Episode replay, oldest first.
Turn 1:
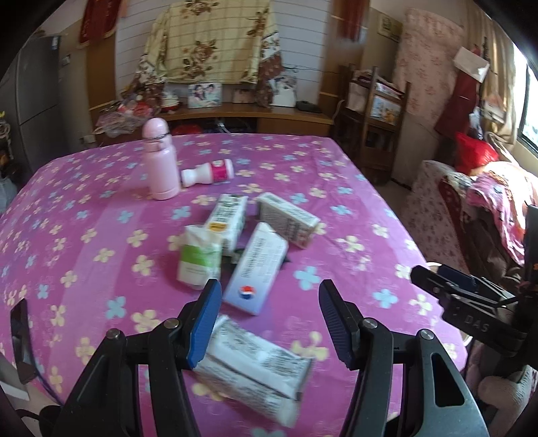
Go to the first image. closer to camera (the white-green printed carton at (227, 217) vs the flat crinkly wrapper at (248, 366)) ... flat crinkly wrapper
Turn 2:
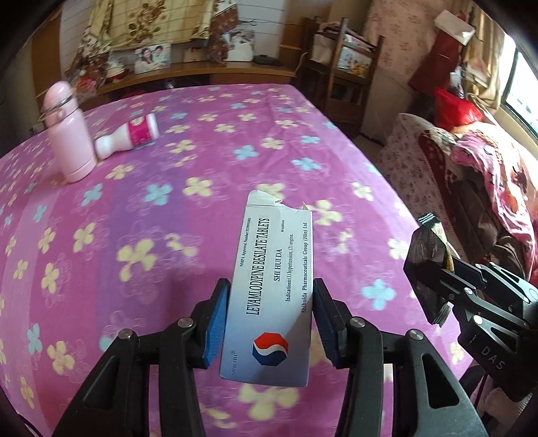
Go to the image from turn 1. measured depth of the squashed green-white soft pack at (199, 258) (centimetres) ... 25
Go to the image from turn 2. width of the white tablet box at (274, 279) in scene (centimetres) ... 4
